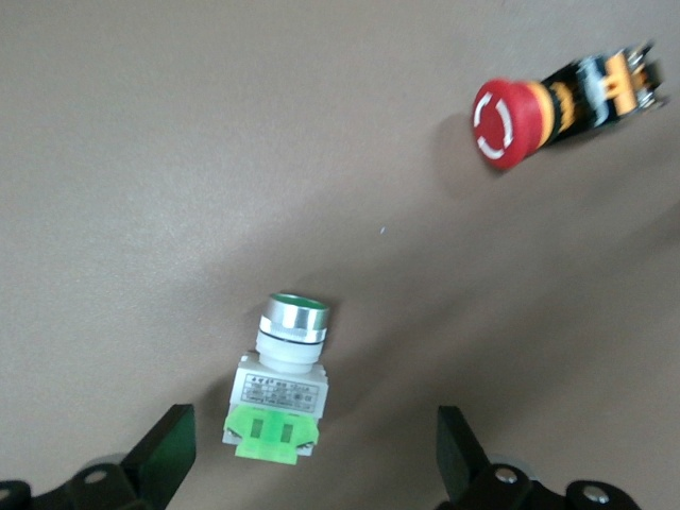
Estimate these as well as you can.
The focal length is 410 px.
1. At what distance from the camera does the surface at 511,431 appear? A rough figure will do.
8 inches.
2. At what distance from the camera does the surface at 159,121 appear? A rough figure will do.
7 inches.
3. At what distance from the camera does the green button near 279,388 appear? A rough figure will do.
6 inches.
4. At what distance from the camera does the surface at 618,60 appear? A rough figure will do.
7 inches.
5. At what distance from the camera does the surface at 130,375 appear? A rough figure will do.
7 inches.
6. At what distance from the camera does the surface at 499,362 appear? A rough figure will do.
8 inches.
